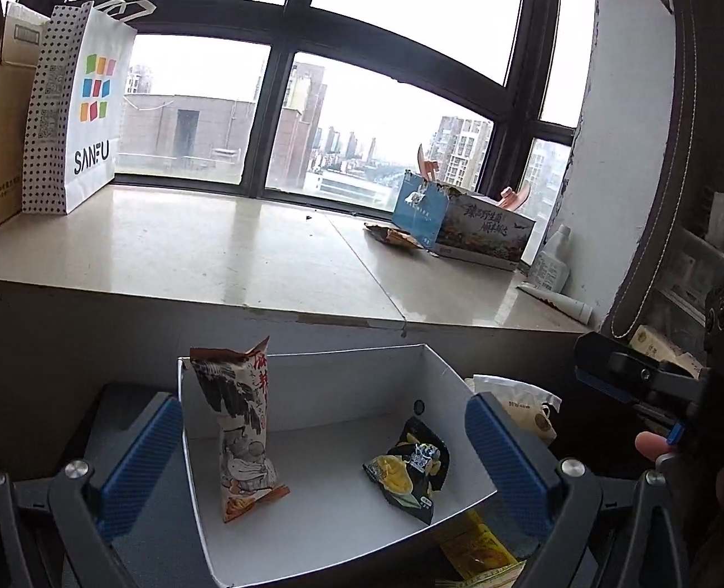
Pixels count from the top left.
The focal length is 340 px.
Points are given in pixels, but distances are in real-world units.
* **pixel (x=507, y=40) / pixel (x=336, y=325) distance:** 1.07 m
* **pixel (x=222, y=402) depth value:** 0.25 m
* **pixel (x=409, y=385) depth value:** 0.43 m
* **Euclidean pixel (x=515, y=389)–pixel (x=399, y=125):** 0.78 m
